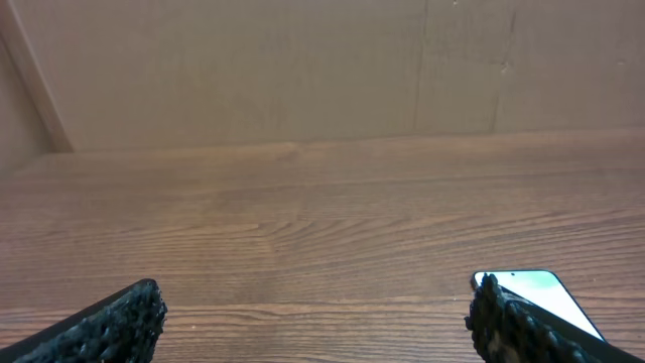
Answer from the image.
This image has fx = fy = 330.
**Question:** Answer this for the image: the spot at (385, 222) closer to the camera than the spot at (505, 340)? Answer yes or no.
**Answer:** No

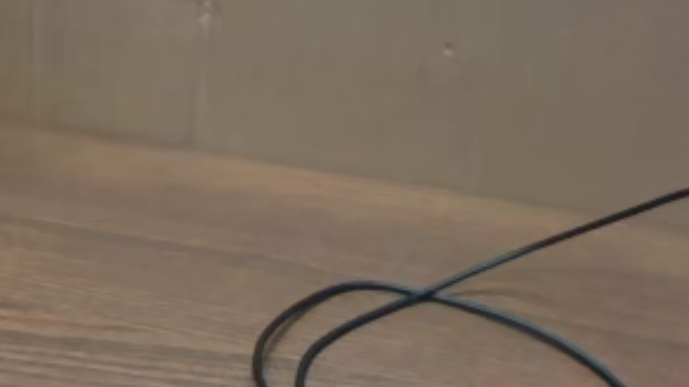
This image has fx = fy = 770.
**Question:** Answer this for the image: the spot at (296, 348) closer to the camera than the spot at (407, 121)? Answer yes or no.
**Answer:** Yes

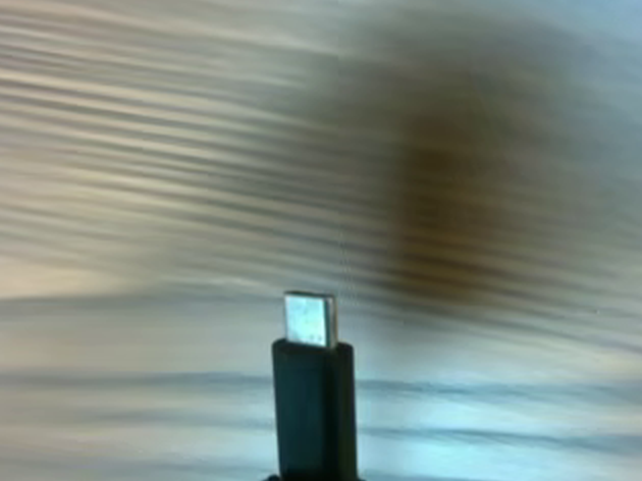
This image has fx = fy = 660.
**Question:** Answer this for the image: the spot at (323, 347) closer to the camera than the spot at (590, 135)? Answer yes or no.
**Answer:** Yes

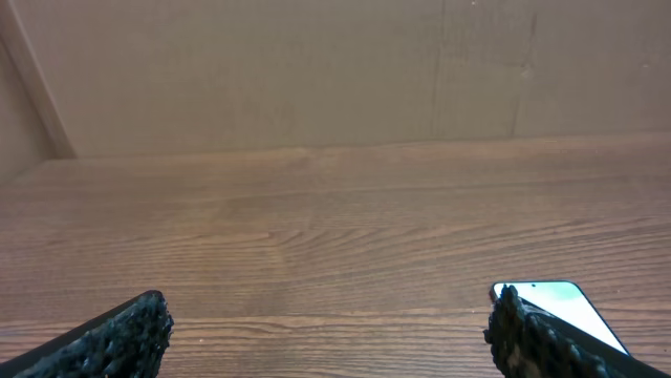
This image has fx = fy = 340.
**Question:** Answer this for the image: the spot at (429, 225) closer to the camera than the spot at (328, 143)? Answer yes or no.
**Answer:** Yes

